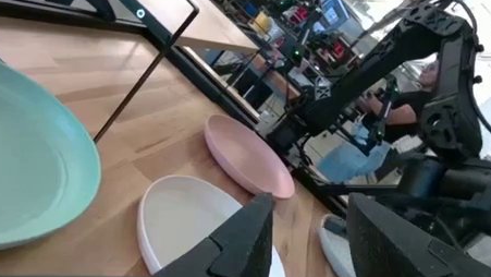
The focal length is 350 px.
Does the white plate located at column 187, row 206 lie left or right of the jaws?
Going by the photo, left.
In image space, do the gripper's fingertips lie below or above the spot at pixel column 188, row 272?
The gripper's fingertips appear above the spot at pixel column 188, row 272 in the photo.
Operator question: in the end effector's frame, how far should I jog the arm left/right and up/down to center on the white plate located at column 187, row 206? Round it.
It's 12 cm left and 15 cm down in the gripper's frame.
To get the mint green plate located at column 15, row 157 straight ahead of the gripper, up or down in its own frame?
Go down.
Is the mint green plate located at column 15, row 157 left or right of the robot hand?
Should be left.
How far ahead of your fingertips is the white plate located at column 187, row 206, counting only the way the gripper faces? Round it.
Approximately 26 cm.
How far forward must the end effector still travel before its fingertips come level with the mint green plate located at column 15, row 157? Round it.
Approx. 17 cm.
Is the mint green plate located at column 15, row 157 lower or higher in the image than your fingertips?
In the image, the mint green plate located at column 15, row 157 appears higher than the fingertips.
